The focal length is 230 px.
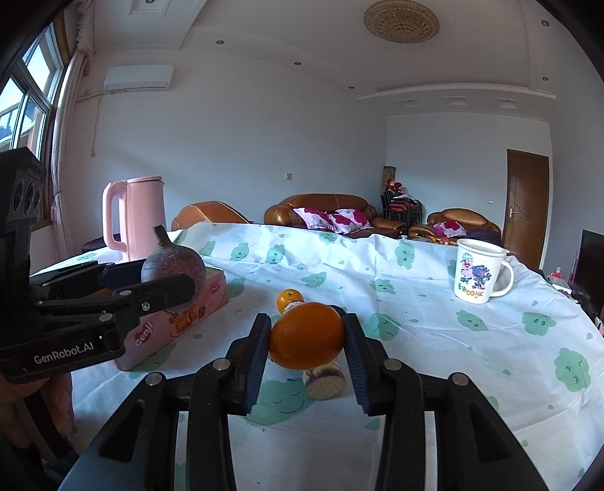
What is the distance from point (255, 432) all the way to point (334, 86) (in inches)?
172.49

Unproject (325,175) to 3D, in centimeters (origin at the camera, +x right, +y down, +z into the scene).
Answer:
(36.2, -110.2, 356.1)

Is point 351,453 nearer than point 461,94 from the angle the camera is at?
Yes

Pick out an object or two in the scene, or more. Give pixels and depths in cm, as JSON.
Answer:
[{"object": "glossy orange", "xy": [306, 336], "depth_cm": 10.0}, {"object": "mug", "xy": [480, 272], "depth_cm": 29.6}, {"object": "tablecloth", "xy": [415, 340], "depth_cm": 23.0}]

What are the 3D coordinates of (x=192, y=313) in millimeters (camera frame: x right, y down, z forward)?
(-135, 83, 256)

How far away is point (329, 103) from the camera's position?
337.4cm

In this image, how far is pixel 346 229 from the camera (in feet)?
9.567

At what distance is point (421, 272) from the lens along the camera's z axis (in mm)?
428

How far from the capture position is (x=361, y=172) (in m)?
4.092

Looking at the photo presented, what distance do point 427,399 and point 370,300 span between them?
0.263 meters

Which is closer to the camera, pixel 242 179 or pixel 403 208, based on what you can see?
pixel 242 179

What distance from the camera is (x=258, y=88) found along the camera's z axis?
8.470ft

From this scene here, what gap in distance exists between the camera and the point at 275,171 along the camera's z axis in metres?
3.008

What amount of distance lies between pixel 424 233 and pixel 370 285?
3.297 m

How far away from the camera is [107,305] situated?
0.260 feet

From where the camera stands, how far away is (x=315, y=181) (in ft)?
11.366

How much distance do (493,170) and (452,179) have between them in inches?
33.99

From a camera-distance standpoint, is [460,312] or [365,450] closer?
[365,450]
